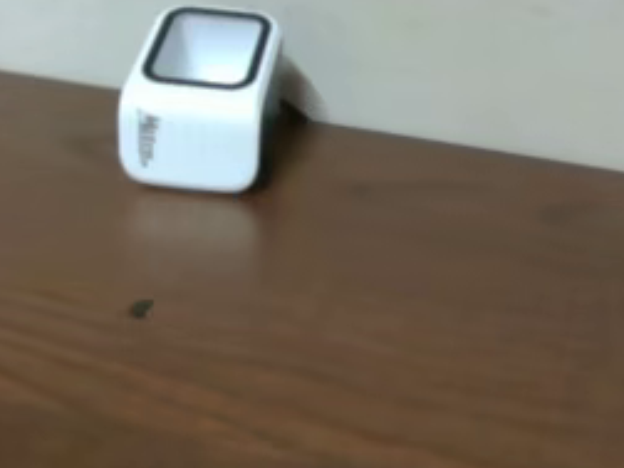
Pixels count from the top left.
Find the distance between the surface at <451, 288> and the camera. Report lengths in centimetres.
Around 43.0cm.
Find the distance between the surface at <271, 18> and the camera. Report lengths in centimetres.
Around 54.2cm.
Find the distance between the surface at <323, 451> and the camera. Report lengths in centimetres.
Around 32.7cm.
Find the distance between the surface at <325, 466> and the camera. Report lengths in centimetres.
Around 32.0cm.
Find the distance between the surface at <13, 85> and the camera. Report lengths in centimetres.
Around 66.3cm.
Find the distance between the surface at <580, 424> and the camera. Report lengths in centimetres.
Around 33.8cm.
